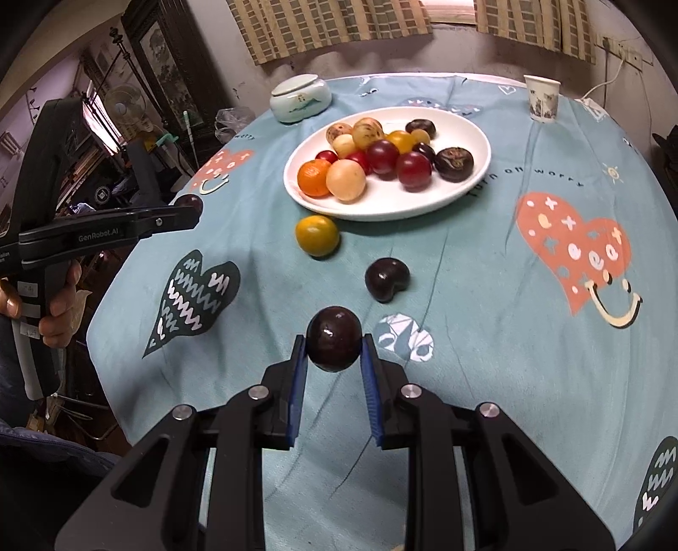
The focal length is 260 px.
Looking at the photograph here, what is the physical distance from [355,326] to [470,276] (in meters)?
0.13

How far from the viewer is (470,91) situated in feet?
1.26

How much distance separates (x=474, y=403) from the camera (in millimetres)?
144

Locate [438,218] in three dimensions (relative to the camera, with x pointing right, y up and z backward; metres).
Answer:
(0.099, 0.056, -0.234)

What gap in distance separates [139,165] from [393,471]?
2.33 metres

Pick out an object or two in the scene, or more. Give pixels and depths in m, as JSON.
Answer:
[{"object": "rounder dark plum", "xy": [333, 339], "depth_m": 0.109}]

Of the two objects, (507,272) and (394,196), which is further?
(394,196)

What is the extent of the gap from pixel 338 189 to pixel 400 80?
482 millimetres

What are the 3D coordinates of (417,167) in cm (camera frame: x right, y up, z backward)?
(8.1, 10.9, -23.4)

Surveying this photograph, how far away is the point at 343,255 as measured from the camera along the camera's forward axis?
244 mm

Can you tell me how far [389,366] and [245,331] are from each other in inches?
6.59

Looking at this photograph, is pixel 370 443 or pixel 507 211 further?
pixel 507 211

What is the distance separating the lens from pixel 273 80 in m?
1.12

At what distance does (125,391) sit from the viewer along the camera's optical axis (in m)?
0.22

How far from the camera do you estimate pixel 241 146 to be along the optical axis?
477mm

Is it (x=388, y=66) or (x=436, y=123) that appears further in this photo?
(x=388, y=66)

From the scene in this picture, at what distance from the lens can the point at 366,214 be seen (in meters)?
0.22

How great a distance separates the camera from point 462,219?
0.23m
